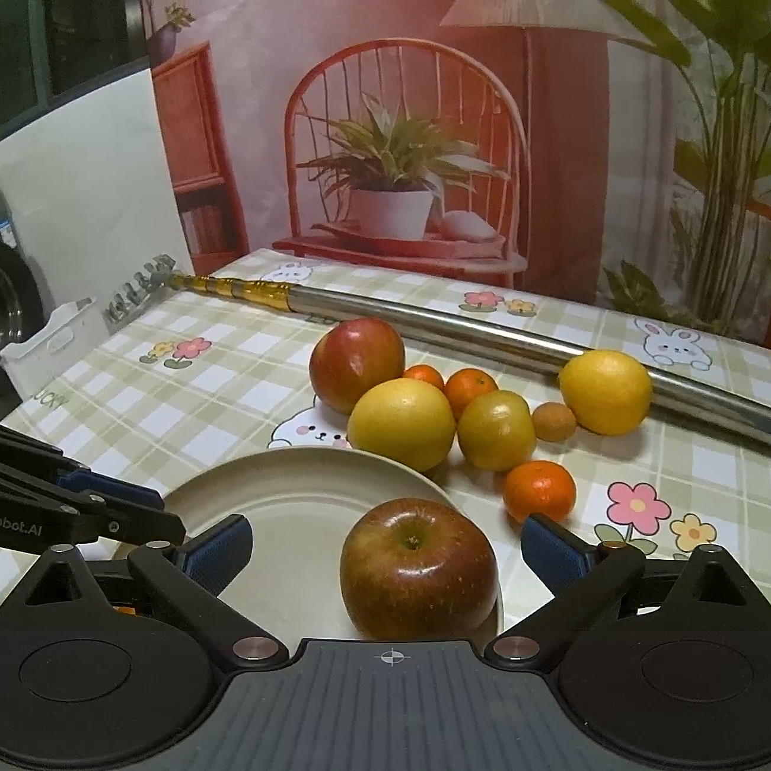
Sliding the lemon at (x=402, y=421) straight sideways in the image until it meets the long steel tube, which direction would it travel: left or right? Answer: right
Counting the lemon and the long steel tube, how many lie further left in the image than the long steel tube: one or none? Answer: one
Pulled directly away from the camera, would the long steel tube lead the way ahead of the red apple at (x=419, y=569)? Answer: yes
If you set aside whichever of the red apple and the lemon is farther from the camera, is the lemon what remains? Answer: no
